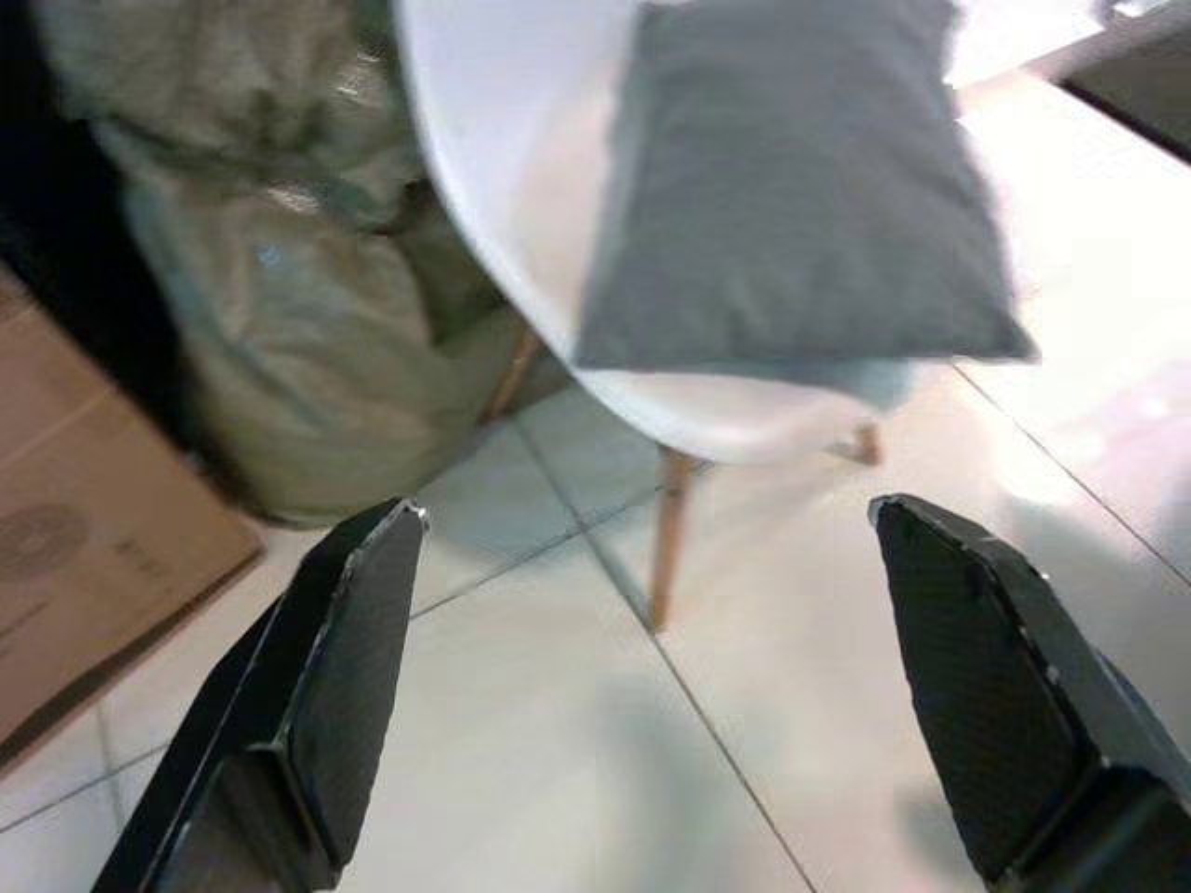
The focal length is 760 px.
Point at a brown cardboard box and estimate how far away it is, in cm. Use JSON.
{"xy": [118, 540], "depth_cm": 80.5}
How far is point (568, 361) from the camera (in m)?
0.591
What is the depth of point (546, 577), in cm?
97.3
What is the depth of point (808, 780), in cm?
83.9
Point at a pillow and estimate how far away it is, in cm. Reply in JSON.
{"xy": [795, 203], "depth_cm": 56.1}
